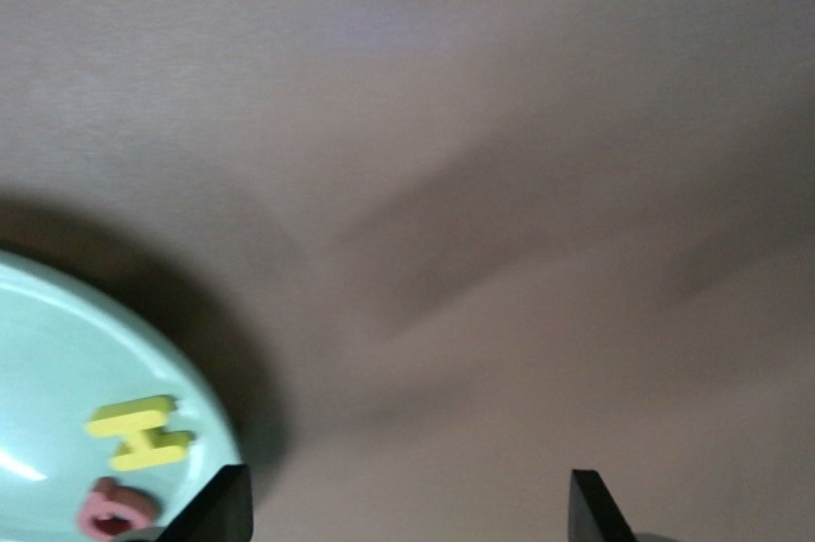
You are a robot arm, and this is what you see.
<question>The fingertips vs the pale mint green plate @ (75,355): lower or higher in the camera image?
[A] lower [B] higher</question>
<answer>A</answer>
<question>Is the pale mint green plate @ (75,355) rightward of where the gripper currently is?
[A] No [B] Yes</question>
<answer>A</answer>
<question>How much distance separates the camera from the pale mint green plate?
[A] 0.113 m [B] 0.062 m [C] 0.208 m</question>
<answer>C</answer>
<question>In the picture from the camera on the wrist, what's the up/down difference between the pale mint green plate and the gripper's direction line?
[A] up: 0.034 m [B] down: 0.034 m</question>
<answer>A</answer>
